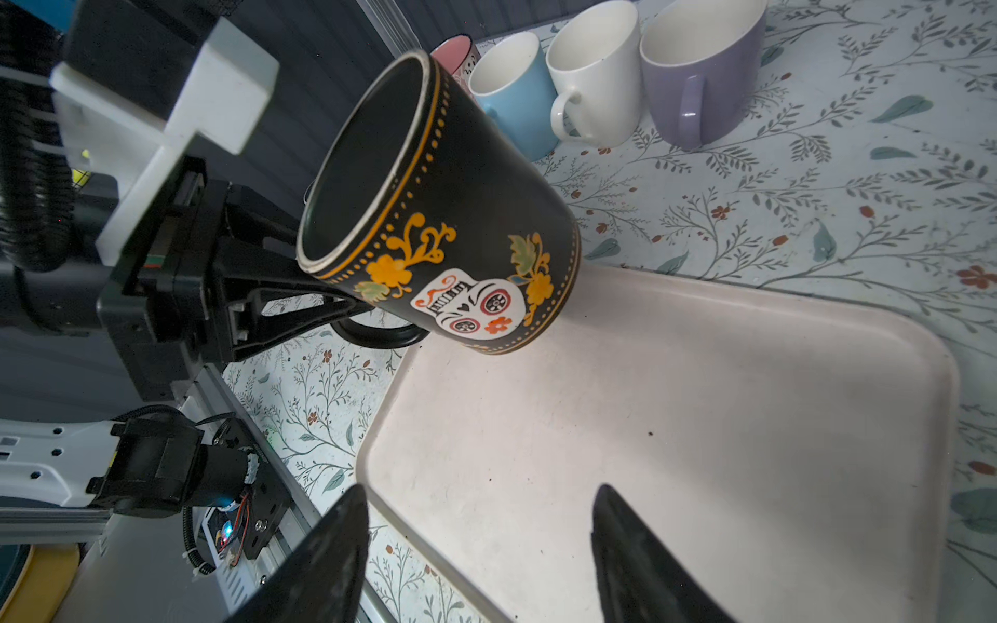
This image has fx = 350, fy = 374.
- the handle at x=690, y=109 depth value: 10.6 inches
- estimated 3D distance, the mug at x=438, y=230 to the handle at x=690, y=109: 9.8 inches
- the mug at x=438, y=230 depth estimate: 5.4 inches
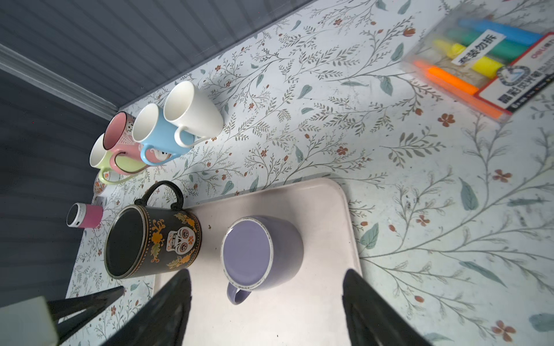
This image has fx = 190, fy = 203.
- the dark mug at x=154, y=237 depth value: 11.4 inches
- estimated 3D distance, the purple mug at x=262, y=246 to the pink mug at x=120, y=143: 14.8 inches
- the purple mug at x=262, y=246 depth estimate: 8.6 inches
